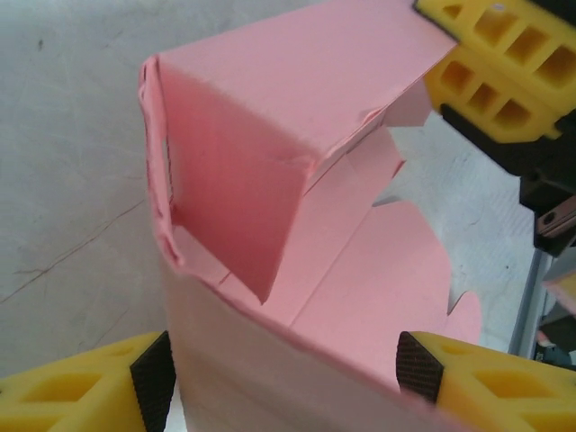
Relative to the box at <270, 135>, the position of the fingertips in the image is lower.
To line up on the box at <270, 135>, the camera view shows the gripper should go up.
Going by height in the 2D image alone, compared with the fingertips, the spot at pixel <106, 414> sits lower.
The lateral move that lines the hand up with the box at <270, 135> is 0.003 m left.
